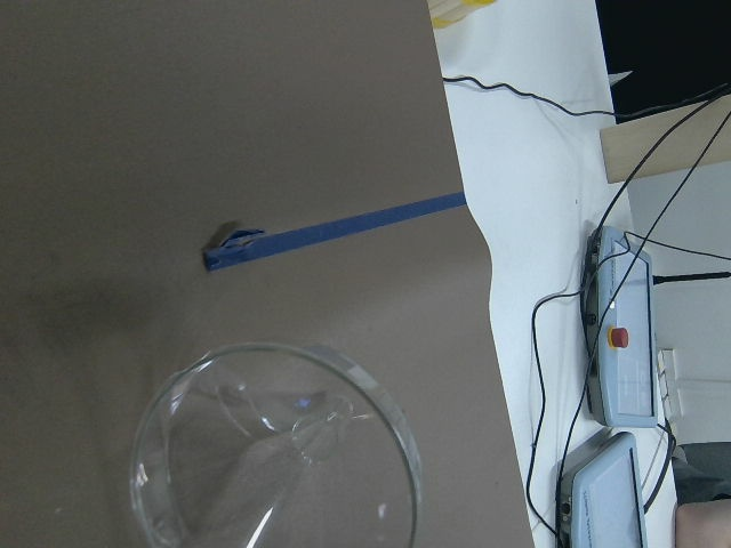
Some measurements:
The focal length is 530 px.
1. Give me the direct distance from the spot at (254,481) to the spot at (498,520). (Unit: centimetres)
around 22.7 cm
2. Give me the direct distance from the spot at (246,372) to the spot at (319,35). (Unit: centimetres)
around 19.5 cm
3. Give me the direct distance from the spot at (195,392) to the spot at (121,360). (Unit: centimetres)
around 3.6 cm
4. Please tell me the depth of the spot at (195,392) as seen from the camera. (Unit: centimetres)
around 23.6 cm
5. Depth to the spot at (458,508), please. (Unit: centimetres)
around 36.4 cm
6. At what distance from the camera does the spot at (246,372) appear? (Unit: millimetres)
around 254 mm
